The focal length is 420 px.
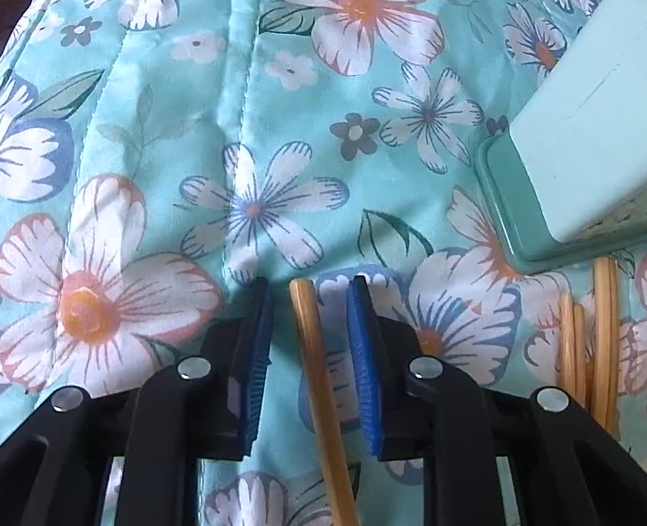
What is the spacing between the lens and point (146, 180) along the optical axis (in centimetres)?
11.1

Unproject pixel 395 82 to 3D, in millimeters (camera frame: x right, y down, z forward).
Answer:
(27, -66, 143)

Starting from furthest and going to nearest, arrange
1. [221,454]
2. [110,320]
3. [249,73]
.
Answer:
1. [249,73]
2. [110,320]
3. [221,454]

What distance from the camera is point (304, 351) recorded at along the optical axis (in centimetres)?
11.3

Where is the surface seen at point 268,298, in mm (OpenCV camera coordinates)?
(-14, 10, 111)

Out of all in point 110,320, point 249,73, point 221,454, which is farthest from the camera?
point 249,73

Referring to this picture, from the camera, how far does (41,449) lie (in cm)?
5.9

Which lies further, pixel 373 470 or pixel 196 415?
pixel 373 470

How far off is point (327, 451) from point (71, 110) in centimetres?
13.0

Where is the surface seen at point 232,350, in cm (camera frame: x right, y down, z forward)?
(-2.0, 2.0, 9.0)

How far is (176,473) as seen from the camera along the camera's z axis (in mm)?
58

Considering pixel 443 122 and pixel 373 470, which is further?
pixel 443 122

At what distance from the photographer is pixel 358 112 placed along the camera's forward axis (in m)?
0.14

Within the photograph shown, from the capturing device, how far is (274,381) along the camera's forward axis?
0.372 ft

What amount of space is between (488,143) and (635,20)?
0.08 m

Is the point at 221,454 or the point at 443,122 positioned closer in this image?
the point at 221,454

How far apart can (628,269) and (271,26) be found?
0.19 m

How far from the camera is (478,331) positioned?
0.13 m

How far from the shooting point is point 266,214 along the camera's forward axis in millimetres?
118

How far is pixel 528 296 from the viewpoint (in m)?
0.14

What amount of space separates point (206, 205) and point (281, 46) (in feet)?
0.22

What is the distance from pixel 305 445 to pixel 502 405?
57mm

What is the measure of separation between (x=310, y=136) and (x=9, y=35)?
792mm
